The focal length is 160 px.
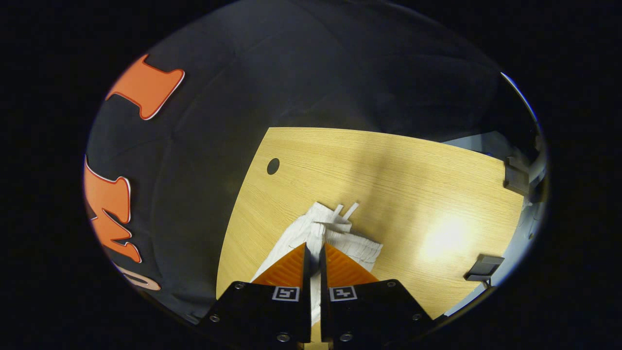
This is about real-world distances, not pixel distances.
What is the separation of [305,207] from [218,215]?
0.318 metres

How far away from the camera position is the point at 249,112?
41.2 centimetres

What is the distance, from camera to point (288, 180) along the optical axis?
0.390 metres

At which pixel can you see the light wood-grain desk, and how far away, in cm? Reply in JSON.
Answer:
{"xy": [389, 160], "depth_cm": 25.9}

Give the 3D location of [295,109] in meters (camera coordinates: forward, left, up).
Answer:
(0.534, 0.062, 0.296)

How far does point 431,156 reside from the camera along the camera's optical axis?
8.34 inches

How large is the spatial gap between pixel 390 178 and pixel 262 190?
343mm

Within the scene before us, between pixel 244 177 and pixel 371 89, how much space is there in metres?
0.633

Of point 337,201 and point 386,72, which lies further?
point 386,72

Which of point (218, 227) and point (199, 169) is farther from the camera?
point (218, 227)

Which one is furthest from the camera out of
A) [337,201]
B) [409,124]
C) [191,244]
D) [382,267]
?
[409,124]

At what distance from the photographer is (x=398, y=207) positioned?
8.87 inches

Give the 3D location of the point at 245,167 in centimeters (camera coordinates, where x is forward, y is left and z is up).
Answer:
(49.5, 22.6, 4.4)

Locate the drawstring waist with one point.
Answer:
[335,228]

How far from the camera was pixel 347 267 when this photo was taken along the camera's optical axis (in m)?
0.090

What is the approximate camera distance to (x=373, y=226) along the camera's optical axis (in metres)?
0.239

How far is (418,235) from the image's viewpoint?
0.189 meters

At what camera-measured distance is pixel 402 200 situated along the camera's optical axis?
22.5 cm

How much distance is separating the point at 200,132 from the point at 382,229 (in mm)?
466
